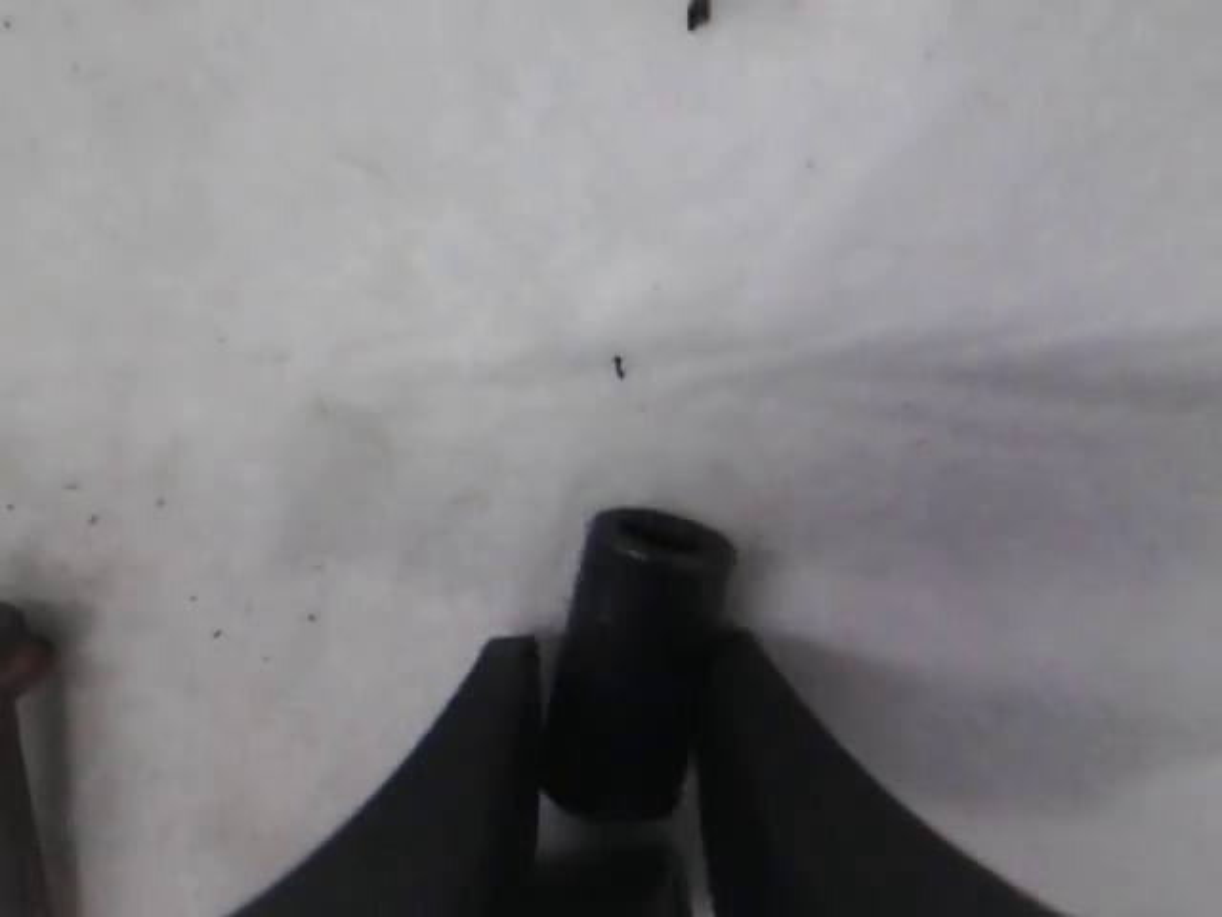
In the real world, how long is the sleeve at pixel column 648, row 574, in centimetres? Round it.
4
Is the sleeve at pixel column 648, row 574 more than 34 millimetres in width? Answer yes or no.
No.
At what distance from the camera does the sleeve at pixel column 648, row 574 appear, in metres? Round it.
0.10
